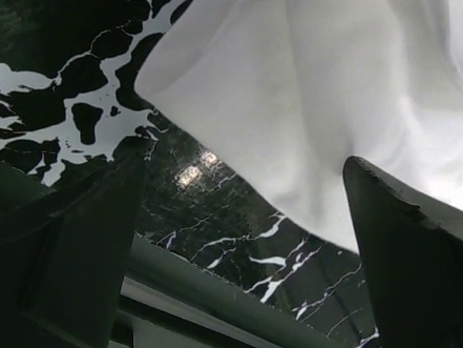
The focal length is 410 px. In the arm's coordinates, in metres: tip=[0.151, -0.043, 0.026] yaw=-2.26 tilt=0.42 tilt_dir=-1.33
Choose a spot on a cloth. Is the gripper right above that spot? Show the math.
Cloth: at (393, 20)
Going straight down, the gripper lands at: (236, 151)
Error right in the picture ≈ 0.060 m
Error up in the picture ≈ 0.047 m
Picture right, in the arm's axes = (cos(yaw), sin(yaw)) = (cos(-2.26), sin(-2.26)) = (-0.636, -0.772)
Picture up, in the arm's axes = (-sin(yaw), cos(yaw)) = (0.772, -0.636)
Move = error right × picture right + error up × picture up = 0.060 × (-0.636, -0.772) + 0.047 × (0.772, -0.636) = (-0.002, -0.076) m
Target = tip + move = (0.151, -0.043) + (-0.002, -0.076) = (0.149, -0.119) m
Length of the move = √((-0.002)² + (-0.076)²) = 0.076 m
Lined up (within 0.02 m)? 0.076 ≥ 0.02, so no
